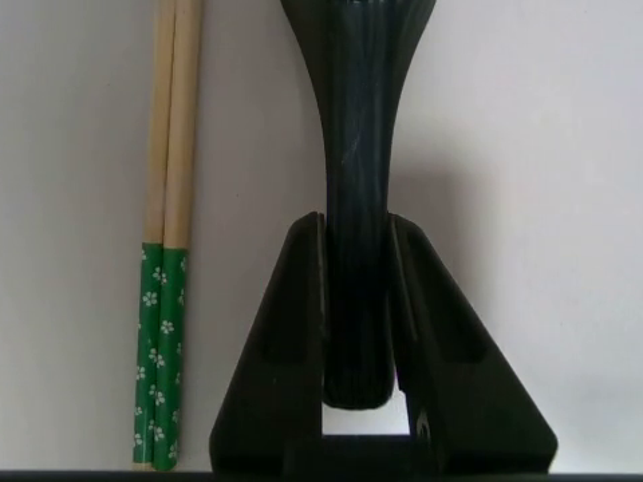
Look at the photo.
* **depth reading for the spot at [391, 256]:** 12.1 cm
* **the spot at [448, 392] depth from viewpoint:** 8.2 cm
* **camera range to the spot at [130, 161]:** 13.8 cm
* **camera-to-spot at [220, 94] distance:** 13.7 cm
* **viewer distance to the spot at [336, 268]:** 11.8 cm
